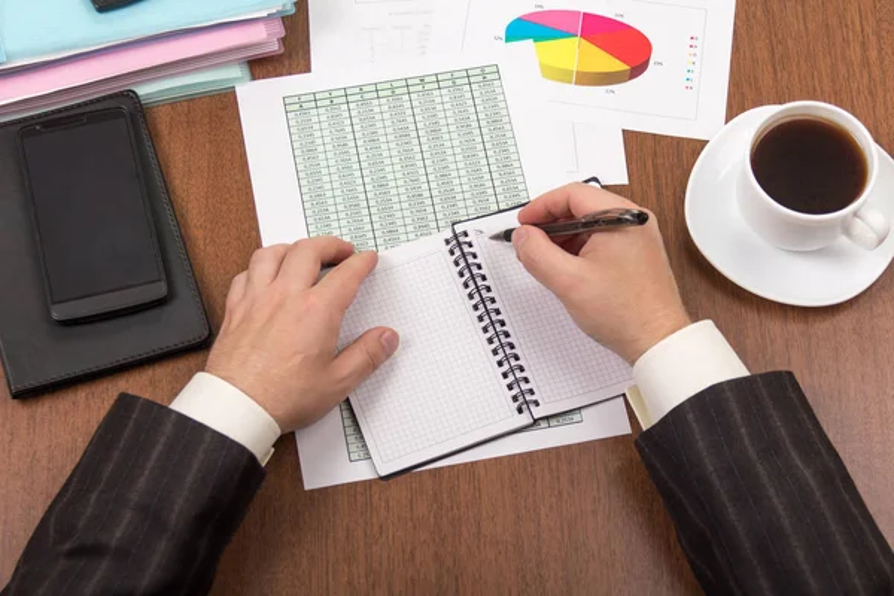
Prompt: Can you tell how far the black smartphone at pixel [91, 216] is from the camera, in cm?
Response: Roughly 90.4 centimeters.

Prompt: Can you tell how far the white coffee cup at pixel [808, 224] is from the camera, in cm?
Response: Roughly 86.9 centimeters.

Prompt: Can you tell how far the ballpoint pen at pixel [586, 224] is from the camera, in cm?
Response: Roughly 87.2 centimeters.

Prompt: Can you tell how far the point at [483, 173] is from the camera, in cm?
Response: Roughly 95.6 centimeters.

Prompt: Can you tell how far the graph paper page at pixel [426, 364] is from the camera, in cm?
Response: Roughly 91.2 centimeters.

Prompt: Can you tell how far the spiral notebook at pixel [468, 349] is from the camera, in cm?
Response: Roughly 91.6 centimeters.

